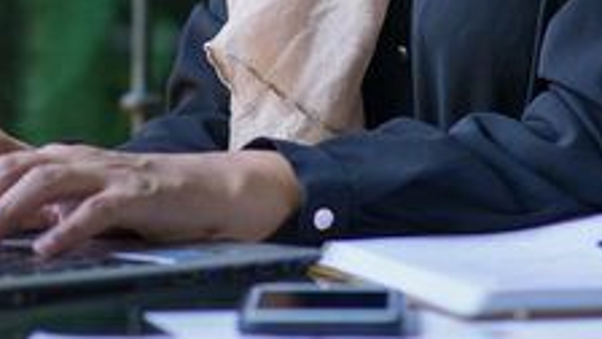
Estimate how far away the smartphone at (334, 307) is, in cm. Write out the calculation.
Opposite edges: (237, 311), (408, 310)
Real size parallel to the image plane ≈ 6.7 cm
Size in pixels = √((408 - 237)² + (311 - 310)²) = 171 px
Focal length ≈ 4700 px
Distance from the camera = focal length · real size / size in pixels = 4700 · 6.7 / 171 = 184.2 cm
